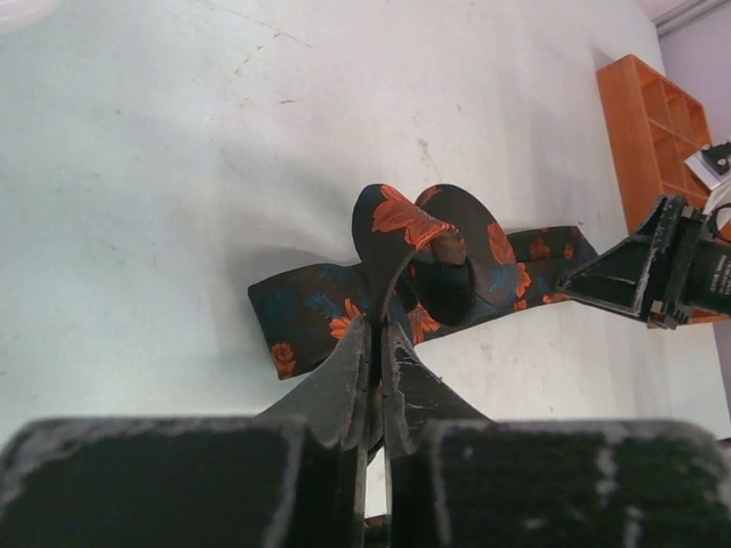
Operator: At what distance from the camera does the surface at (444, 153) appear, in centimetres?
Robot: approx. 41.1 centimetres
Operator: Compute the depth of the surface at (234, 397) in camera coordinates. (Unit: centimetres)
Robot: approx. 26.2 centimetres
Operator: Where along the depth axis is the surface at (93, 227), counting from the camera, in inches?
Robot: approx. 9.4 inches
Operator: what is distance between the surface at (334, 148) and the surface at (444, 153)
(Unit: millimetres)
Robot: approx. 116 millimetres
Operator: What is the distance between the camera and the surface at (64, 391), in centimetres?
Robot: approx. 21.7 centimetres
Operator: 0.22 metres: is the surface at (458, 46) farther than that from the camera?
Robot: yes
